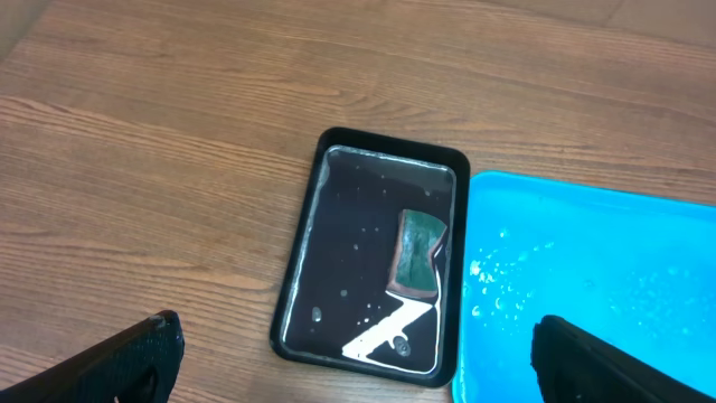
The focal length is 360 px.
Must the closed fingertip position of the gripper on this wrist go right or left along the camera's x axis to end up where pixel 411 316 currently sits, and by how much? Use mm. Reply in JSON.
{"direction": "right", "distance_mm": 58}

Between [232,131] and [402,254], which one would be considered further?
[232,131]

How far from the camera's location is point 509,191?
467 millimetres

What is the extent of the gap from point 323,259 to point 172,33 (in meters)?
0.415

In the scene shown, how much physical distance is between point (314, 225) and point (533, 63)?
428 millimetres

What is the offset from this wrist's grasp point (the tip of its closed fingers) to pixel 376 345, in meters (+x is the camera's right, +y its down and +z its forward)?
(0.019, 0.117, 0.289)

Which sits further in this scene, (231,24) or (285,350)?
(231,24)

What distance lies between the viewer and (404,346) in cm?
38.6

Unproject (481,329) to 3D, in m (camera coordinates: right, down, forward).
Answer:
(0.135, 0.140, 0.400)

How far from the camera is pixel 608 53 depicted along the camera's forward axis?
0.585m

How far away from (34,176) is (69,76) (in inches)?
6.04

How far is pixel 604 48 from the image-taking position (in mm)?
588

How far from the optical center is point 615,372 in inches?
2.62

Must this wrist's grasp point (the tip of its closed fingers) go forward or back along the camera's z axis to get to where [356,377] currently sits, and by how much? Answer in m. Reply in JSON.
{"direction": "forward", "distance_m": 0.281}

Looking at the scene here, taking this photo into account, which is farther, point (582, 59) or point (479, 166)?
point (582, 59)

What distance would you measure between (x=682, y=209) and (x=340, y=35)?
53.1cm

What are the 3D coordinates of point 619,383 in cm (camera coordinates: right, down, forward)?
(4.7, 3.3, 6.6)

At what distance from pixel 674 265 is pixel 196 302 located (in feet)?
1.867

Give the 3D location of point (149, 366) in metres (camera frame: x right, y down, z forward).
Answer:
(-0.047, 0.037, 0.081)

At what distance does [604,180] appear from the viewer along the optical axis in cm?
49.0

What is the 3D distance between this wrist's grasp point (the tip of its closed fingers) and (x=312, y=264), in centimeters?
32.3

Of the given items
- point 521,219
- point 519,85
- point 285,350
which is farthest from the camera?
point 519,85

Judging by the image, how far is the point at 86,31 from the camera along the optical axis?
528mm

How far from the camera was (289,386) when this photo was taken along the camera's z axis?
1.210 feet

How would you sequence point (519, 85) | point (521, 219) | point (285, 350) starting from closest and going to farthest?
point (285, 350)
point (521, 219)
point (519, 85)

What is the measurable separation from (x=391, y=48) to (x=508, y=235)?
32.6 cm

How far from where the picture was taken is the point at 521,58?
1.858ft
